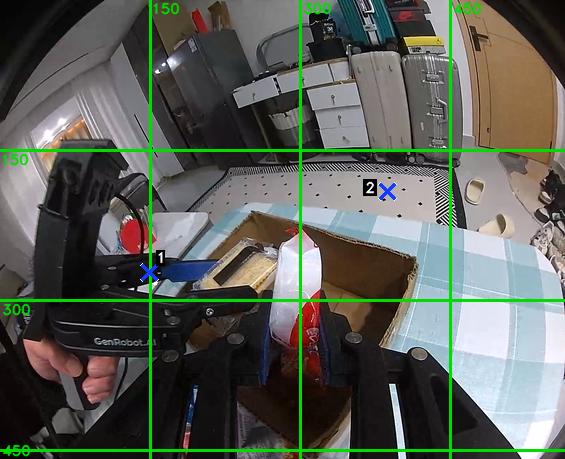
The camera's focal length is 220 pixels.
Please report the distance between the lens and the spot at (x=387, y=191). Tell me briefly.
Approximately 110.3 centimeters.
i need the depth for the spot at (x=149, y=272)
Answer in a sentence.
The depth is 16.6 centimeters.
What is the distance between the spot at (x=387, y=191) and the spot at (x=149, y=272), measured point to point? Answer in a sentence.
They're about 119.1 centimeters apart.
